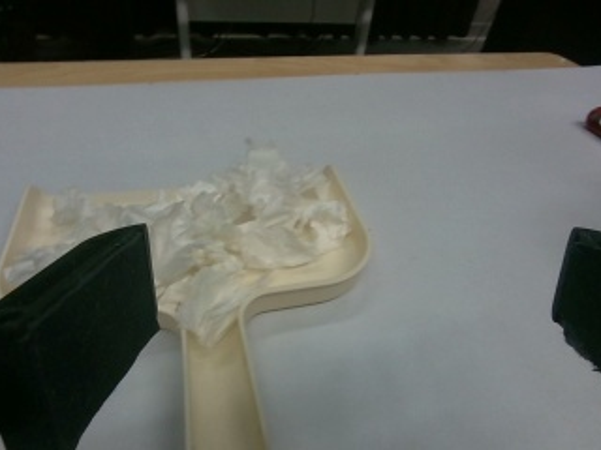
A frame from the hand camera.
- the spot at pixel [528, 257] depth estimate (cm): 24.3
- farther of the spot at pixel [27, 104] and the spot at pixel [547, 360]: spot at pixel [27, 104]
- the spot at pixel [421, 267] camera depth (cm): 22.9
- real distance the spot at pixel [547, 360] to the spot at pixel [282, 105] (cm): 26.9
